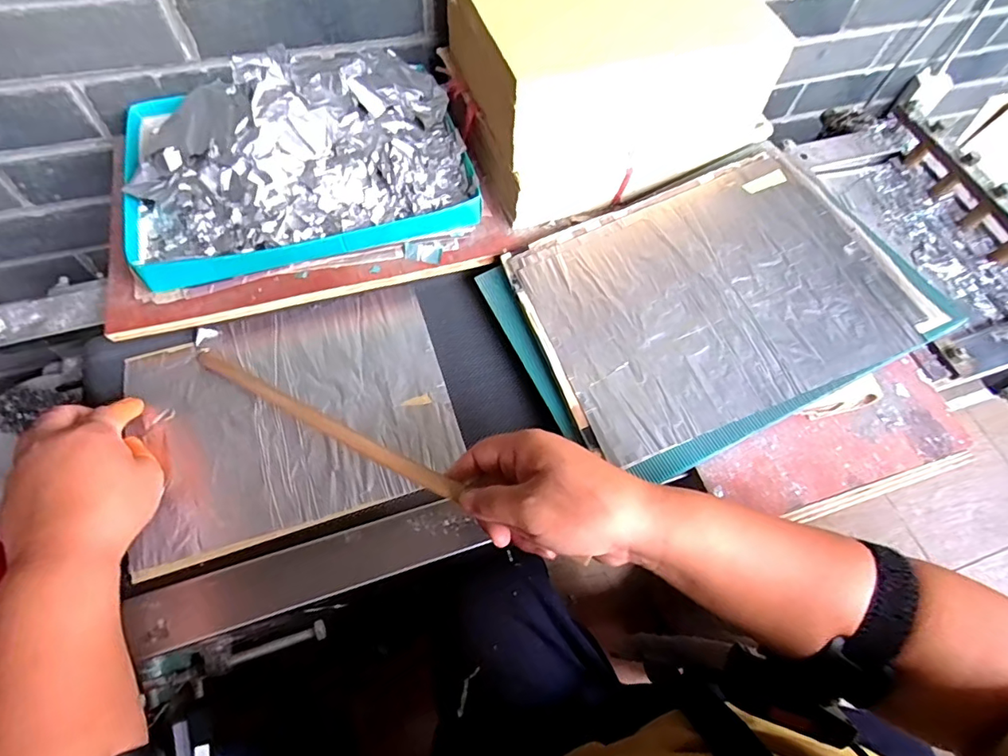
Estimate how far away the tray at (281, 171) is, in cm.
47.2
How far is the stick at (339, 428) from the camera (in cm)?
38.5
